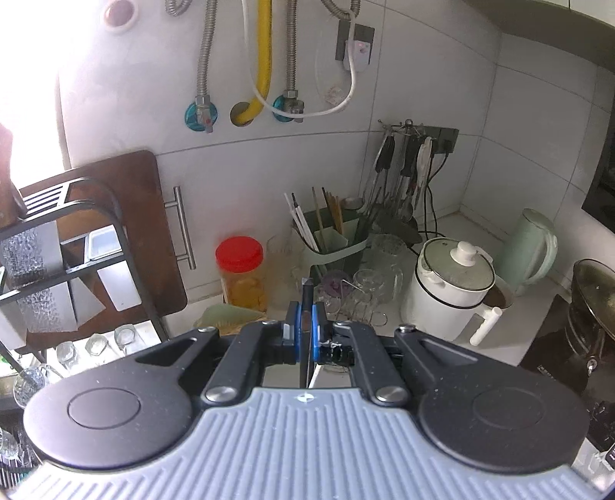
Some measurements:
- How wide should I open the fingers to get around the jar located at column 238, row 254? [centimeters]
- ~8.5cm
- How long is the jar located at column 238, row 254 please? [centimeters]
- ~14.5cm
- What distance separates the jar located at column 238, row 254 from the camera? [centimeters]
- ~53.4cm
